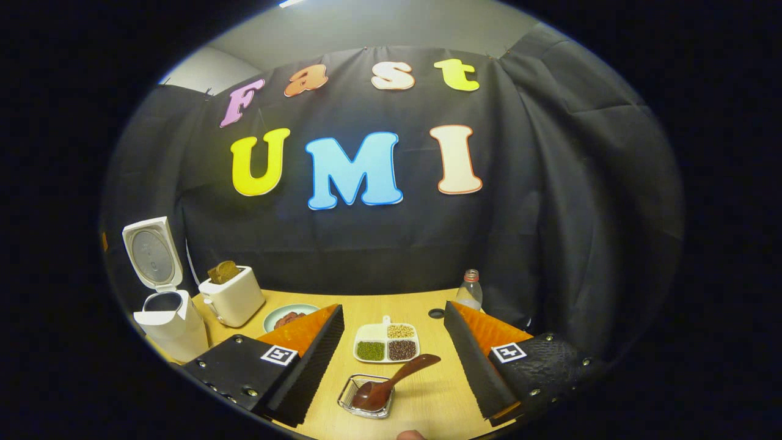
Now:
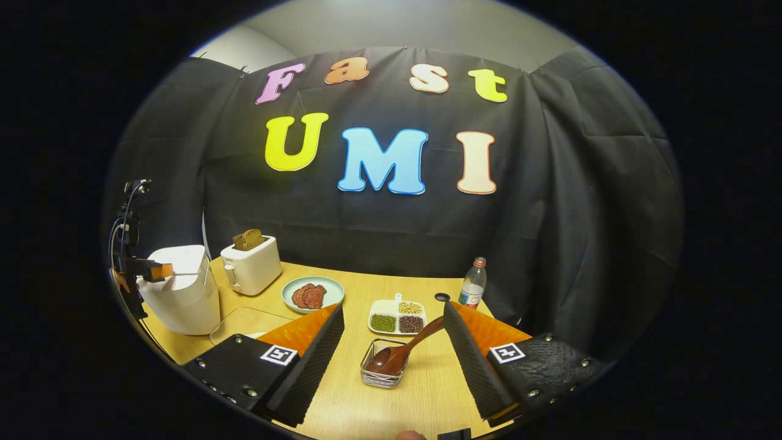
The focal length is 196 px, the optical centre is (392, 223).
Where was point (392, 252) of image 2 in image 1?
[377, 269]
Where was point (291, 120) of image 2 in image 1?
[253, 140]
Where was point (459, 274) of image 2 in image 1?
[454, 285]
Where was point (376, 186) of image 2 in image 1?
[349, 200]
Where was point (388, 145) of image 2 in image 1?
[355, 153]
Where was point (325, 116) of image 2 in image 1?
[286, 131]
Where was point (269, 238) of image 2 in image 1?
[245, 268]
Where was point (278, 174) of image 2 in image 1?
[248, 199]
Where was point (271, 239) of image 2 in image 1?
[247, 270]
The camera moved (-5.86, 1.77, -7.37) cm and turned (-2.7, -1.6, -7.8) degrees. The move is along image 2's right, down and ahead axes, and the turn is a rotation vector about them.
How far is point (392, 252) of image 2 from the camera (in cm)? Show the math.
Same point in image 1: (377, 269)
Lens distortion: too large to triangulate
Estimated depth ≈ 79.2 cm
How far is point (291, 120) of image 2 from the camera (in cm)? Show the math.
Same point in image 1: (253, 140)
Lens distortion: too large to triangulate
Estimated depth ≈ 69.1 cm
